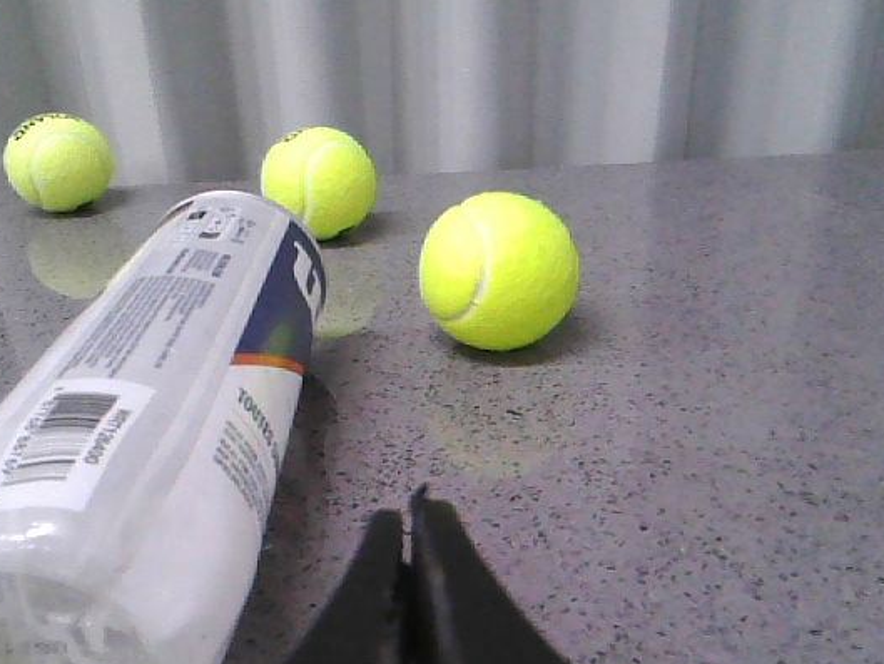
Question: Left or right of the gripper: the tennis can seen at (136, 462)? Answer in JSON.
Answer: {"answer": "left"}

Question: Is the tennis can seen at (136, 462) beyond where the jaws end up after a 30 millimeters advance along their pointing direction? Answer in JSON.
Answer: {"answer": true}

